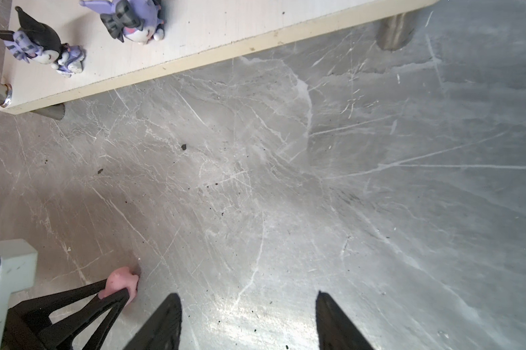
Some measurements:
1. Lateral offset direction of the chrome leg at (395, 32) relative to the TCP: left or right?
Right.
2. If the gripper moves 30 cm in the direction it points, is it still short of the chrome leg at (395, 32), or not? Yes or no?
No.
